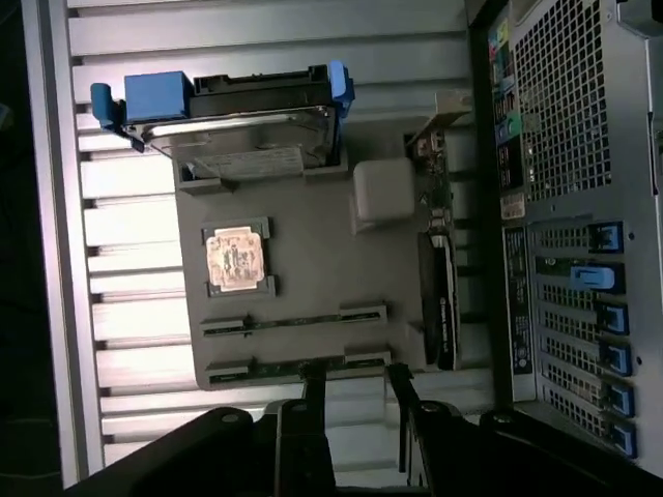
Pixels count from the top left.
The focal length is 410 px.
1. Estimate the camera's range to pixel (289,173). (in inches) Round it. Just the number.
12
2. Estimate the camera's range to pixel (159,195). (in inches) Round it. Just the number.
13
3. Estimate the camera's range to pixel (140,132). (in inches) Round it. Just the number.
8
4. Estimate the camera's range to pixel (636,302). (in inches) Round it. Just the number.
7
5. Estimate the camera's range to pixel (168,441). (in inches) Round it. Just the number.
3
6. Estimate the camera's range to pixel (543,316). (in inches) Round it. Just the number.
12
